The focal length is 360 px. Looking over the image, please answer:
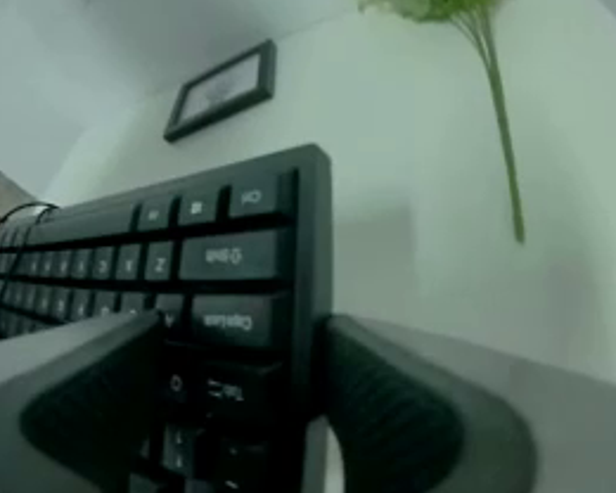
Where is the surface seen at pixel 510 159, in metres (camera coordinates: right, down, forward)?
(0.130, -0.048, 0.214)

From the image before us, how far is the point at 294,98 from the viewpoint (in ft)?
1.116

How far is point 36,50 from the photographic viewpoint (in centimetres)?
44.6

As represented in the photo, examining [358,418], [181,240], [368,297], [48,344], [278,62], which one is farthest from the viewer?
[278,62]

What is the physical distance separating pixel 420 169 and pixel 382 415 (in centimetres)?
18.8

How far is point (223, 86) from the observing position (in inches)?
15.74

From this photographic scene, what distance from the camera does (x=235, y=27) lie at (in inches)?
15.68

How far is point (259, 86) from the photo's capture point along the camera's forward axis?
353mm

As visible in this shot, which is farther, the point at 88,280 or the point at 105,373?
the point at 88,280

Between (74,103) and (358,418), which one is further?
(74,103)

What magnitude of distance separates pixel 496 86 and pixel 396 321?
0.181m

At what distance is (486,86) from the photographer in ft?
0.795

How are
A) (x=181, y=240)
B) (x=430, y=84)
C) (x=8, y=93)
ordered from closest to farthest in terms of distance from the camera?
(x=181, y=240)
(x=430, y=84)
(x=8, y=93)

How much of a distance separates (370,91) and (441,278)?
0.178m

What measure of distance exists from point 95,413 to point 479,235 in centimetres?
20.2

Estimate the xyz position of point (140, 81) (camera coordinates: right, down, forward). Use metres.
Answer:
(-0.273, -0.261, 0.497)

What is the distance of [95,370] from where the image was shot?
8.0cm

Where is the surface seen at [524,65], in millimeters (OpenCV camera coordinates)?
(171, -125, 232)

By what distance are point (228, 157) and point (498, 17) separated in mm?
290

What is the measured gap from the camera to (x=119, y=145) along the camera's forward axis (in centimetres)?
48.0

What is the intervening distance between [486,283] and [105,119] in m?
0.658

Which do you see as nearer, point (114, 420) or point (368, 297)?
point (114, 420)

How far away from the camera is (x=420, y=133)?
0.836 ft
